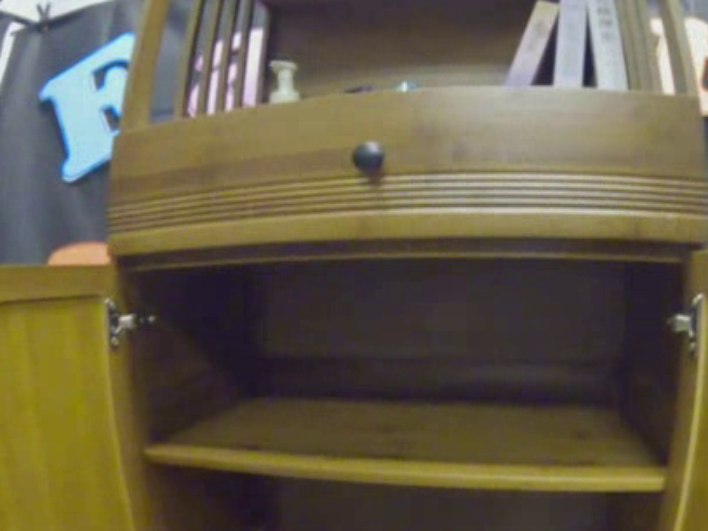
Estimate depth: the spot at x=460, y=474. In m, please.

0.445 m

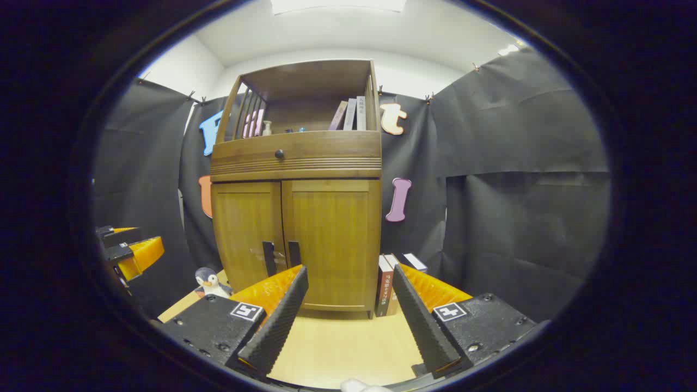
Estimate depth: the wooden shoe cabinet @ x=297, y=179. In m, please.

0.469 m

